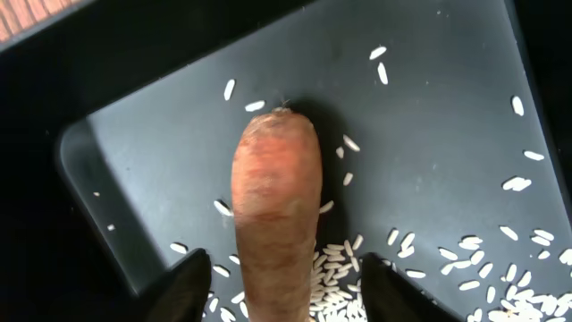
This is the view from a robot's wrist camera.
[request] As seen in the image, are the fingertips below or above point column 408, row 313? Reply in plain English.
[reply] The fingertips appear above point column 408, row 313 in the image.
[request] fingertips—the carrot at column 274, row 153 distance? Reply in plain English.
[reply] About 0.039 m straight-line.
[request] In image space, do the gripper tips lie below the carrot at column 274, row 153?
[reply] Yes.
